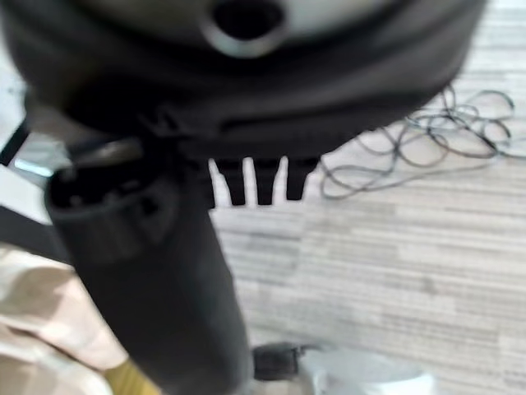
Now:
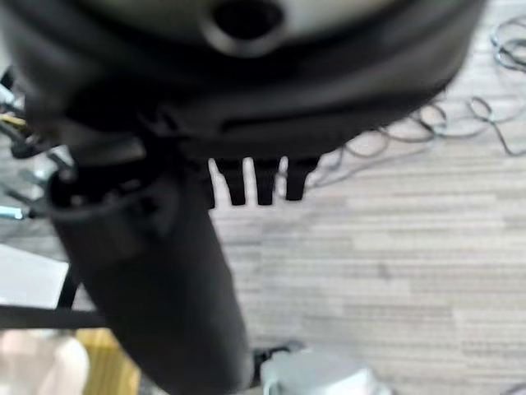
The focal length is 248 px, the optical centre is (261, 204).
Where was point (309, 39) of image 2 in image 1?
on the gripper
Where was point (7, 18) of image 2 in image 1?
on the gripper
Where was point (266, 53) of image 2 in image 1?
on the gripper
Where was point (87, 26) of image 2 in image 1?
on the gripper
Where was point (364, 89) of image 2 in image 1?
on the gripper
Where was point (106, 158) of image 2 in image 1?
on the gripper
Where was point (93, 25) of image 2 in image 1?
on the gripper
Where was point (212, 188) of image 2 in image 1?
on the gripper
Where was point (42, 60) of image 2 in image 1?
on the gripper
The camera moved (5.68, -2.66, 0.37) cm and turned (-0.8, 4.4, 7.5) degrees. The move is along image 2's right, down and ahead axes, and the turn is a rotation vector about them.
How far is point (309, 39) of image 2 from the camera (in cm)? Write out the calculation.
Same point in image 1: it moves with the camera, so can't triangulate
Depth: about 4.3 cm
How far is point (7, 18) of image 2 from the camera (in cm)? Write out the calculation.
Same point in image 1: it moves with the camera, so can't triangulate
Depth: about 3.8 cm
